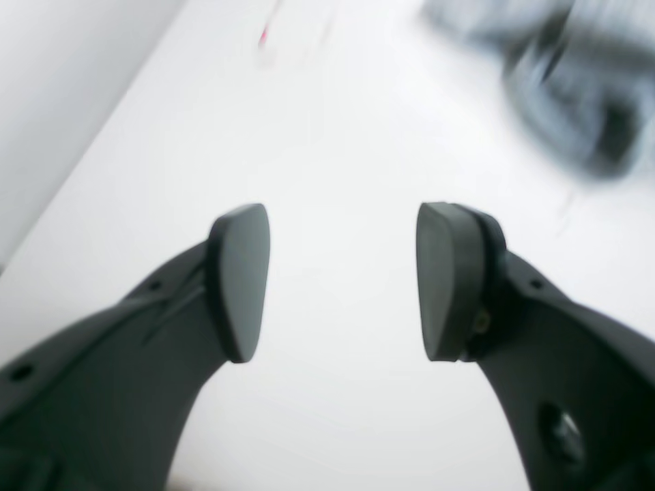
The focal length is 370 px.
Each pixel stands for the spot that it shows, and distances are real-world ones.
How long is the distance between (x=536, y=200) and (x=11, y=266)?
0.430 meters

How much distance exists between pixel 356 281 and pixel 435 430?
102 millimetres

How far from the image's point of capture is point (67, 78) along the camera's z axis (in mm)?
496

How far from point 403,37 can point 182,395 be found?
40.6cm

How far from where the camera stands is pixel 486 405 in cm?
19.5

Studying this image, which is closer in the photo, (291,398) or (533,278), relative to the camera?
(533,278)

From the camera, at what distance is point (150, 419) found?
0.243 ft

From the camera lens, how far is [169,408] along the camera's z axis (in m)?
0.079

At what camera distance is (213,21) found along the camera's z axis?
19.47 inches

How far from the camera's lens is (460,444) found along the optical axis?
0.190 m

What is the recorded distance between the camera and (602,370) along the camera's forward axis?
0.057m

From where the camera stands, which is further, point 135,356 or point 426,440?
point 426,440

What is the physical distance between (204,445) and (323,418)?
7.2 cm

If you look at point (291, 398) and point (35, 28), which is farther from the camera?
point (35, 28)

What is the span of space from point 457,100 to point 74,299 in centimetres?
35.6

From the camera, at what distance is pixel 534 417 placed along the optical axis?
0.073 meters

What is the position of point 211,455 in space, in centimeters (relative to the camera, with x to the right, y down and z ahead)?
(-6.7, 12.2, 21.8)

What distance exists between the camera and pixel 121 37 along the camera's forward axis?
1.709ft

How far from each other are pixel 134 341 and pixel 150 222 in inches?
11.24

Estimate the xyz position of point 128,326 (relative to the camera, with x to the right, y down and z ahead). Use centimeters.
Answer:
(-3.6, 1.5, 7.0)

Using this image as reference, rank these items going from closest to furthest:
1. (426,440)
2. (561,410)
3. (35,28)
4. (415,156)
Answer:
1. (561,410)
2. (426,440)
3. (415,156)
4. (35,28)

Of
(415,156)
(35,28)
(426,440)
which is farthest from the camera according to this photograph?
(35,28)

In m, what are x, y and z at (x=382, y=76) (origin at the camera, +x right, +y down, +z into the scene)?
(0.054, -0.164, 0.359)
